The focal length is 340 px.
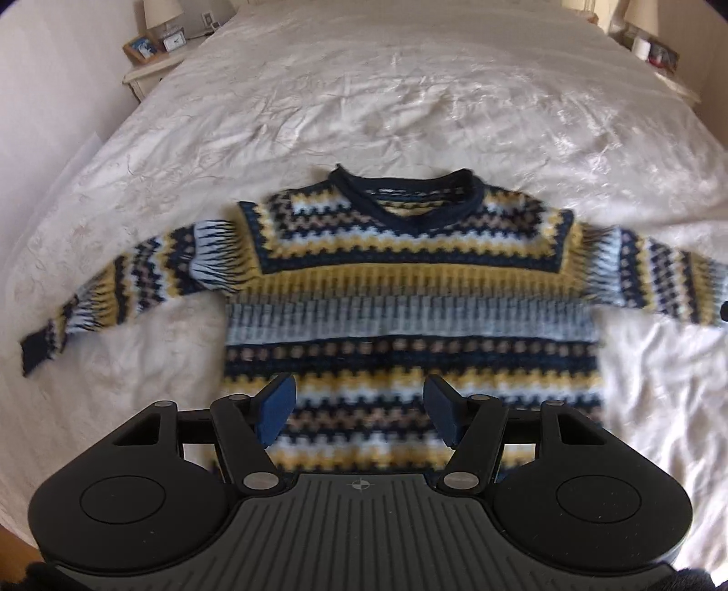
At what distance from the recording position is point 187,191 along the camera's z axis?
44.3cm

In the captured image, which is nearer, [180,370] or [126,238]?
[180,370]

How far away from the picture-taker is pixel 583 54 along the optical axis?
2.069ft

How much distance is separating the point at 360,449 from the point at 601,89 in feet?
3.078

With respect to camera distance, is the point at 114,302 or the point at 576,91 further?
the point at 576,91

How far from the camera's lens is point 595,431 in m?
0.070

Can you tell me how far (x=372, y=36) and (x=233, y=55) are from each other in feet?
1.309

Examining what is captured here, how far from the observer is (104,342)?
33.7 centimetres

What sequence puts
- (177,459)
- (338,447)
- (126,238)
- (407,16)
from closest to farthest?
(177,459)
(338,447)
(126,238)
(407,16)

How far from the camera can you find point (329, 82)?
22.59 inches

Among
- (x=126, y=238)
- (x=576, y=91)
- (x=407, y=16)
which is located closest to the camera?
(x=126, y=238)

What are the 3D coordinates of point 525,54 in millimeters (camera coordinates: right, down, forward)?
(438, -658, 629)

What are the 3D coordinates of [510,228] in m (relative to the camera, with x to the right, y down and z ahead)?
(0.180, -0.090, 0.369)

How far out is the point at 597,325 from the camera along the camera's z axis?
0.301m

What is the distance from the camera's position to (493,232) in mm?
364

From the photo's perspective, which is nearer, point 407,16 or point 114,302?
point 114,302

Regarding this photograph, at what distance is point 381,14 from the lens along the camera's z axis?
0.782 meters

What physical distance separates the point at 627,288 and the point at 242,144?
0.594 metres

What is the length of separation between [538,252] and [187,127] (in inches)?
25.40

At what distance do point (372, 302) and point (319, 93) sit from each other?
1.517 ft

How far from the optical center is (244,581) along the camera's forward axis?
3.6cm

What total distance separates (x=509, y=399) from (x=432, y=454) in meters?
0.086

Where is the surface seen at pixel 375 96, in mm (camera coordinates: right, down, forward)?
(29, -376, 532)
